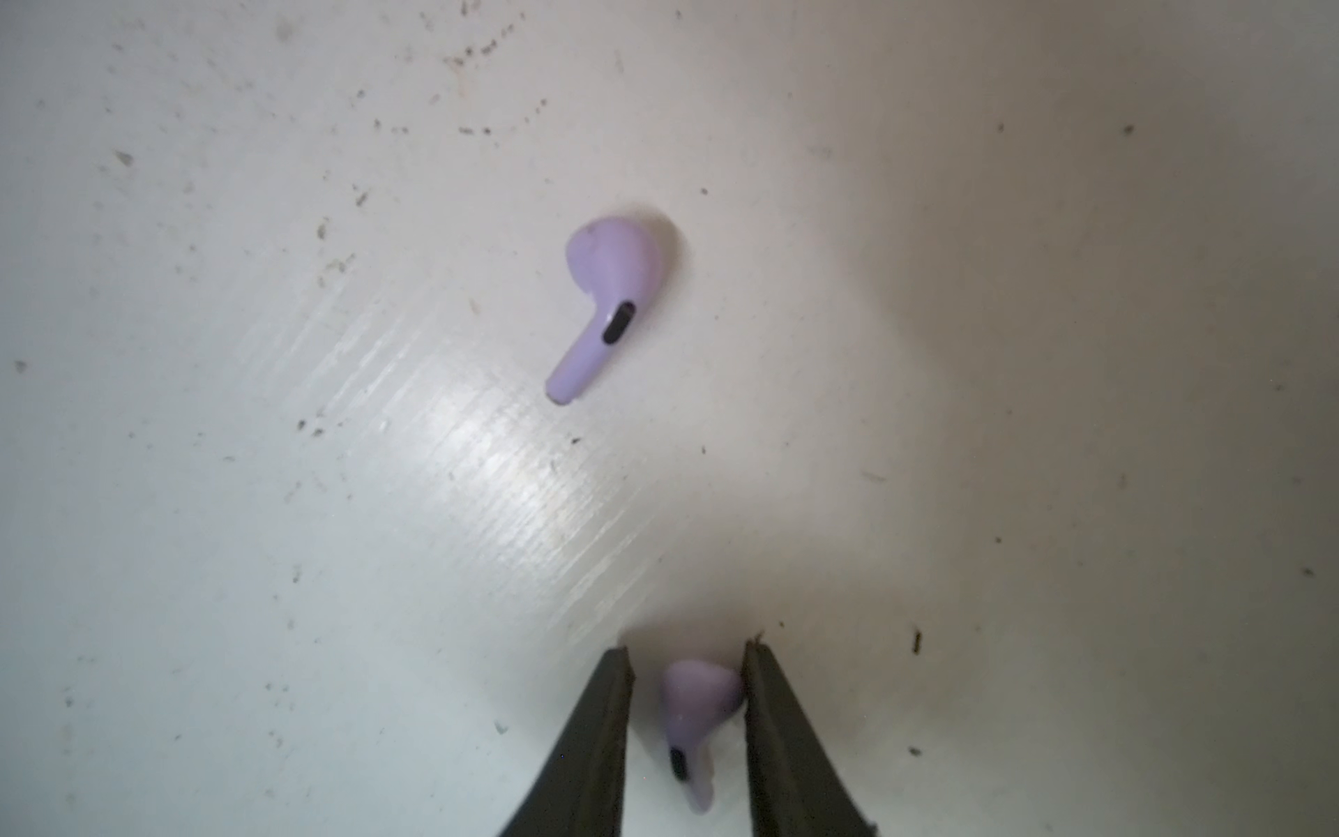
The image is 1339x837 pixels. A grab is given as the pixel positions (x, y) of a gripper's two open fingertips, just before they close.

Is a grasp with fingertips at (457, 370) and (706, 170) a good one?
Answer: Yes

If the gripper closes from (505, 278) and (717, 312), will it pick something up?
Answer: Yes

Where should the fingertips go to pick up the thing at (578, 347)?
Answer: [[441, 271], [778, 329]]

